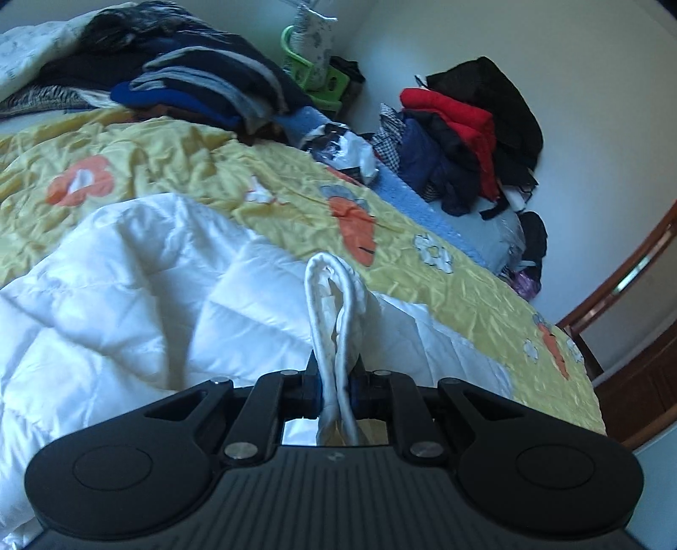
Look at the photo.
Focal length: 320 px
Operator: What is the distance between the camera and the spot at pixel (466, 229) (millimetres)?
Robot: 1509 millimetres
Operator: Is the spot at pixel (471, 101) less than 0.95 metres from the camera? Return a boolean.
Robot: false
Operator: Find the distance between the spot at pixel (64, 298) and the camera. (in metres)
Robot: 0.142 metres
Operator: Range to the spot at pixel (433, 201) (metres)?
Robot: 1.395 metres
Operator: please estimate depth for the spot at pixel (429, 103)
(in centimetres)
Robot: 135.7 centimetres
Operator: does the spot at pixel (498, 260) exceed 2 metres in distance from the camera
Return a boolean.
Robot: false
